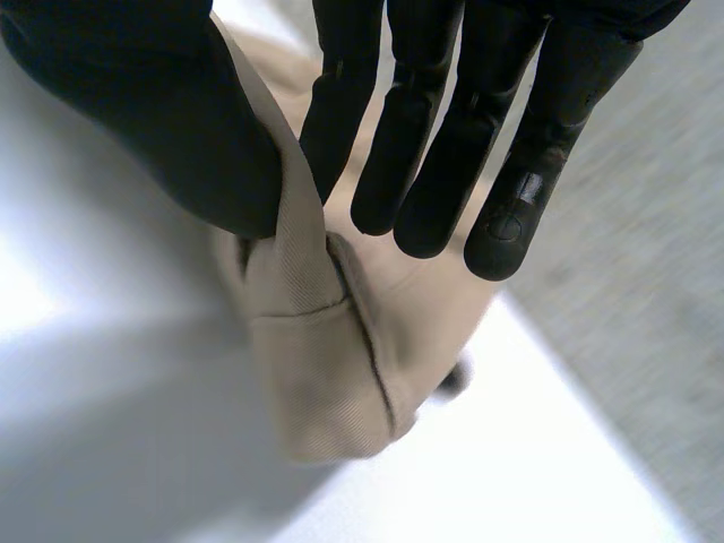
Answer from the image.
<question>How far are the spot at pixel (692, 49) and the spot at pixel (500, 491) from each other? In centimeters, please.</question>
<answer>About 53 cm</answer>
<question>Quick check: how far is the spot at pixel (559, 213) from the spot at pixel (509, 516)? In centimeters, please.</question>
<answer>About 42 cm</answer>
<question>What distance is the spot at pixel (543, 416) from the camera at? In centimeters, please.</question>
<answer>About 41 cm</answer>
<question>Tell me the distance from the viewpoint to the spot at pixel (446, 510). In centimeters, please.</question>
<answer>About 24 cm</answer>
